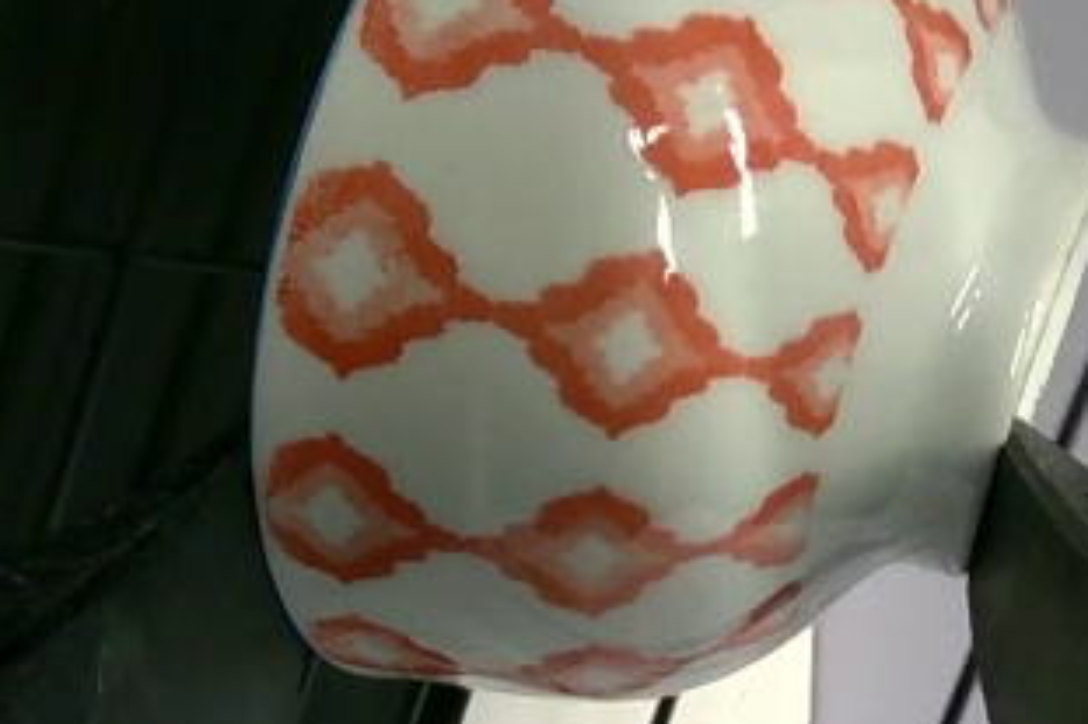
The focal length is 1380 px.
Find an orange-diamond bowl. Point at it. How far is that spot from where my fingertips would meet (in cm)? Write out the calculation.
Where the fingertips would meet: at (639, 437), depth ≈ 14.9 cm
Orange-diamond bowl: at (627, 169), depth ≈ 10.6 cm
Forward = object depth - fingertip depth = 10.6 - 14.9 = -4.3 cm
Right of the fingertips ≈ 0.1 cm
Down from the fingertips ≈ -2.6 cm
Straight-line distance = sqrt(forward^2 + right^2 + down^2) = sqrt((-4.3)^2 + 0.1^2 + (-2.6)^2) = 5.0 cm
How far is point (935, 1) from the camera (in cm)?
12.2
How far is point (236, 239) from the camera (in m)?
0.224
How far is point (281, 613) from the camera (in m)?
0.133
